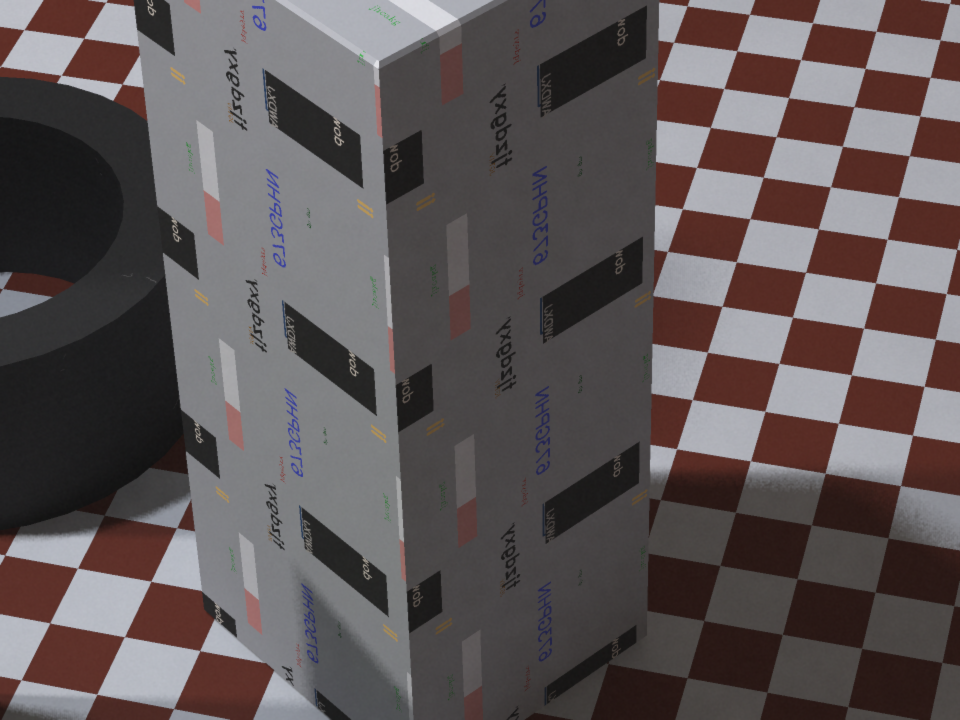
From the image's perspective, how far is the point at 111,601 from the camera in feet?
2.242

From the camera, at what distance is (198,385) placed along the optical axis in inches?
24.75

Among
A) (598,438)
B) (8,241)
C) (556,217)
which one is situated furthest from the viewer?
(8,241)

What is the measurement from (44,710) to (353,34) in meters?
0.200

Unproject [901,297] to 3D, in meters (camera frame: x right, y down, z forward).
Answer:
(0.102, -0.015, 0.754)

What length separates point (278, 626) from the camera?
65.4cm

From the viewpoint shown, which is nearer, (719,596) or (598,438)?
(598,438)

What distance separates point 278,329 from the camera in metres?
0.590

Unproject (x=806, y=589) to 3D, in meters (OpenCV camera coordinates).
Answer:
(0.071, 0.050, 0.681)

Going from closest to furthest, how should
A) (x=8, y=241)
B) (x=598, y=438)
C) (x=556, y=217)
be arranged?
1. (x=556, y=217)
2. (x=598, y=438)
3. (x=8, y=241)

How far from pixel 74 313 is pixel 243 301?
0.318ft

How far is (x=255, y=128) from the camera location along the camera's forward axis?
560 mm

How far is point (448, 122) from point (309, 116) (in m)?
0.025

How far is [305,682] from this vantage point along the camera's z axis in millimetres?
656

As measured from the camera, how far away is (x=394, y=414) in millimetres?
570

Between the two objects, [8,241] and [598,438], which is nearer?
[598,438]

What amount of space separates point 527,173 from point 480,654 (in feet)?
0.381

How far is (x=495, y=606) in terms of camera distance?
2.048ft

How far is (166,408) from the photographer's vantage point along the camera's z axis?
71.2 cm

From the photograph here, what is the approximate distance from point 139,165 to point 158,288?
0.141 ft

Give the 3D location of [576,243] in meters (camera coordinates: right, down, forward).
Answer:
(0.018, -0.022, 0.581)

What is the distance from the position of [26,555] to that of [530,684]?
123 millimetres

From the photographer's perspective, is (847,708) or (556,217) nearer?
(556,217)
